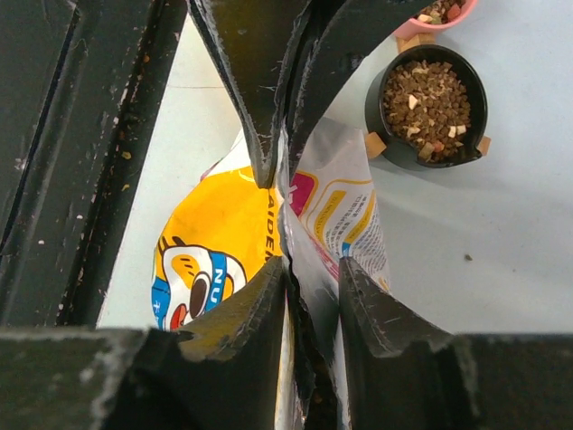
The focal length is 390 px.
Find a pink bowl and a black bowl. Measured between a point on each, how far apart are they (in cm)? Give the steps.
Pink bowl: pixel (427, 29), depth ≈ 40.0 cm
Black bowl: pixel (399, 153), depth ≈ 40.1 cm
Offset across the image ≈ 13.2 cm
Depth offset = 40.1 − 40.0 = 0.1 cm
Straight-line distance = √(offset across the image² + depth offset²) = √(13.2² + 0.1²) = 13.2 cm
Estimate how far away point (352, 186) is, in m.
0.203
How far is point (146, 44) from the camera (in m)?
0.376
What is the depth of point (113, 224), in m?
0.376
